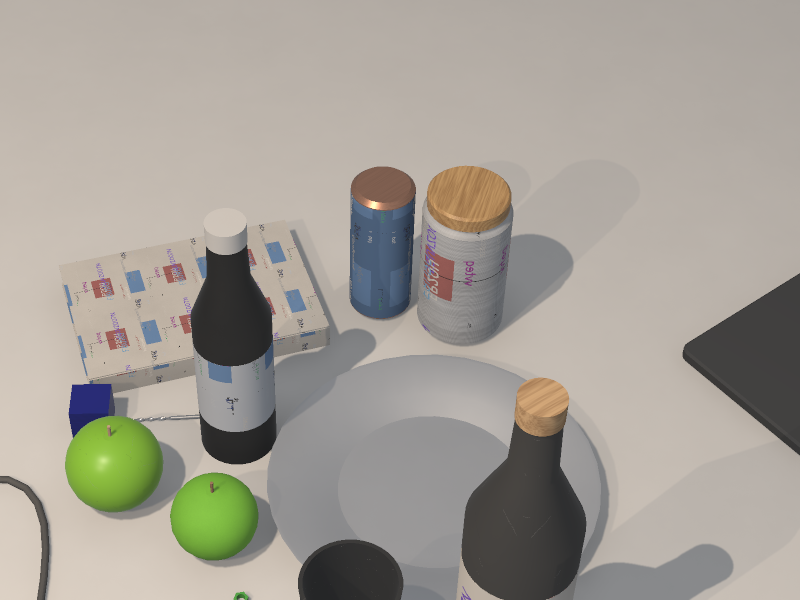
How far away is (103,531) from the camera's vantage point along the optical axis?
119.2 cm

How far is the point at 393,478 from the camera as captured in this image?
1.231m

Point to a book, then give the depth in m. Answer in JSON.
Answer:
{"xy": [159, 296], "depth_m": 1.337}

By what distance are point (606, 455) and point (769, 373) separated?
0.164 meters

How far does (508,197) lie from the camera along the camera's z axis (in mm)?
1255

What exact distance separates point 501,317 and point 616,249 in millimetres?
150

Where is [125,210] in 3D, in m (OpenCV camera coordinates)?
(-0.252, -0.082, 1.445)

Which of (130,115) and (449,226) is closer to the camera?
(449,226)

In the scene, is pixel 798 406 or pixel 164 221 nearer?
pixel 798 406

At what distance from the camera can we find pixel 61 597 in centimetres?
114.9

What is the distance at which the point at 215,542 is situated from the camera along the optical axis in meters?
1.139

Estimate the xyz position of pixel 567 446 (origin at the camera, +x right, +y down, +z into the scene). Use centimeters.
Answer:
(13.2, 11.6, 124.4)

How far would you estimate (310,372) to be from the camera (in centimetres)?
131.2

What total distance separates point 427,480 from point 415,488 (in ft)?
0.041

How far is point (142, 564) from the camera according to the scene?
117.2 centimetres

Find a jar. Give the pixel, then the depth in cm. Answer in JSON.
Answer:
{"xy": [464, 254], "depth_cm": 125.7}

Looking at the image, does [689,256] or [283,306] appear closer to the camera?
[283,306]

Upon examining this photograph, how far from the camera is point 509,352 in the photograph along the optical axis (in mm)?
1334

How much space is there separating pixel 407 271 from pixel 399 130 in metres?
0.253
